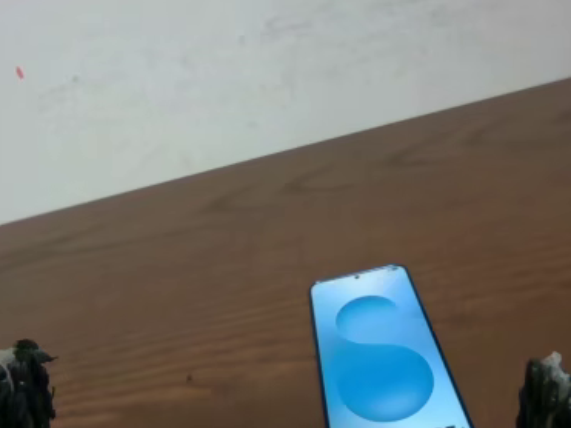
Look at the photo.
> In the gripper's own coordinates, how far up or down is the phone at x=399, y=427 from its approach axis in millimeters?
down by 143 millimetres
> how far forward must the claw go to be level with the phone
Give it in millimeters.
115 millimetres
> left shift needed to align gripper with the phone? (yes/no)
no
